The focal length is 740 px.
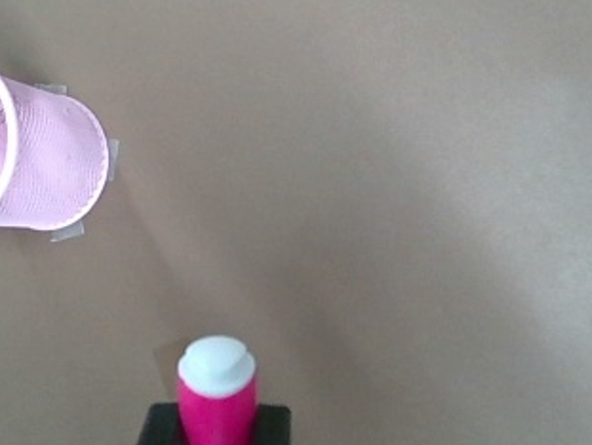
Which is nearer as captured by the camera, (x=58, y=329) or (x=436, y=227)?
(x=436, y=227)

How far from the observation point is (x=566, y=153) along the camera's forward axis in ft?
1.22

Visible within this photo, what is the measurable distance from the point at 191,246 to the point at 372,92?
13.2cm

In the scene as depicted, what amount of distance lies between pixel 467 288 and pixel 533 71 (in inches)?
4.55

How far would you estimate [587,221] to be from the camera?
0.37 meters

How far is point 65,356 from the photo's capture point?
432 millimetres

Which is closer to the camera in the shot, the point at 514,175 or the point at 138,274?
the point at 514,175

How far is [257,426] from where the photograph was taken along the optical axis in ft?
0.49

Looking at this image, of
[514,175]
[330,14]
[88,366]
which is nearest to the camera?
[514,175]

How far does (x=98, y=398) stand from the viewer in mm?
427

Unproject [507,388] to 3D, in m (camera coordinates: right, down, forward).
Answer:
(0.105, 0.083, 0.375)

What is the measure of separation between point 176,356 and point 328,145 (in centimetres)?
14.6

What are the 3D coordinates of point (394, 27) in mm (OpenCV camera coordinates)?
(53, -105, 392)

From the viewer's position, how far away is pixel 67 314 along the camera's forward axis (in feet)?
1.42

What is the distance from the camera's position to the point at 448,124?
1.262 feet

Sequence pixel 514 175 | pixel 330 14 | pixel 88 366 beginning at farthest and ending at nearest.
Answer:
1. pixel 88 366
2. pixel 330 14
3. pixel 514 175

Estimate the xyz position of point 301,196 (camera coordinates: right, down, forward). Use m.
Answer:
(0.003, -0.014, 0.402)

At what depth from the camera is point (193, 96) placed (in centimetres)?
41.8

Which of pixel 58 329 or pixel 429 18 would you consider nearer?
pixel 429 18

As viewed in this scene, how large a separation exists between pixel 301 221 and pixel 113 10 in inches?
6.75

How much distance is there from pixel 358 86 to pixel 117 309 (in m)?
0.19

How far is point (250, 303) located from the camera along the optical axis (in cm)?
40.7

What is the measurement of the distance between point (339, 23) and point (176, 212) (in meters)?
0.14
